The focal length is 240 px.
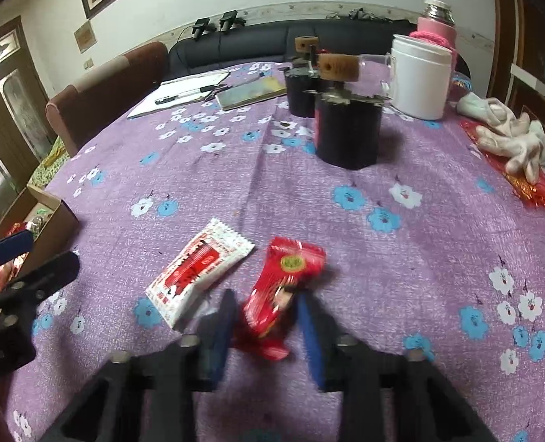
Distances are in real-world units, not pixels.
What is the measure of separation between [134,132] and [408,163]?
0.39 m

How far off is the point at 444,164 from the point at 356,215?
10.9cm

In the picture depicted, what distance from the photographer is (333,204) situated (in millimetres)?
165

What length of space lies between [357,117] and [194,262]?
0.15m

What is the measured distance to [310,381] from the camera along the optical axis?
96 mm

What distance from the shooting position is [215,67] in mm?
1157

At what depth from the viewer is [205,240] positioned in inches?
5.96

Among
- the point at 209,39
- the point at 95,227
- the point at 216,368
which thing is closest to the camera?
the point at 216,368

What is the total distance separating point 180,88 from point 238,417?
0.56 m

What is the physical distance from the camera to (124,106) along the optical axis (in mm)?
1126

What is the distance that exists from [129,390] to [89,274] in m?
0.15

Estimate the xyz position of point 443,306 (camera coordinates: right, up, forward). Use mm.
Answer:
(102, -49, 106)

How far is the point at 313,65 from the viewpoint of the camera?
230 mm

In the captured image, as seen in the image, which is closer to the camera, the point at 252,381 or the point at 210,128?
the point at 252,381

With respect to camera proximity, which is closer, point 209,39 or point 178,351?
point 178,351

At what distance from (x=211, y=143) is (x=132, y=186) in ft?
0.32

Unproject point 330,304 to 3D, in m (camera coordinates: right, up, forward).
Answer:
(0.032, -0.046, 0.121)

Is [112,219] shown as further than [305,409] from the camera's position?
Yes

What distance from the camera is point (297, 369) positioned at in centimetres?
10.1

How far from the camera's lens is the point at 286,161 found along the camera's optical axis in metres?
0.20

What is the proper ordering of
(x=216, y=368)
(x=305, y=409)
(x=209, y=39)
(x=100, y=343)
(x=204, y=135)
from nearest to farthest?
(x=216, y=368) < (x=305, y=409) < (x=100, y=343) < (x=204, y=135) < (x=209, y=39)

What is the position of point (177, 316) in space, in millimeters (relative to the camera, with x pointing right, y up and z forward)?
(-54, -54, 118)

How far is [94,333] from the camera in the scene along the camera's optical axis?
119 mm
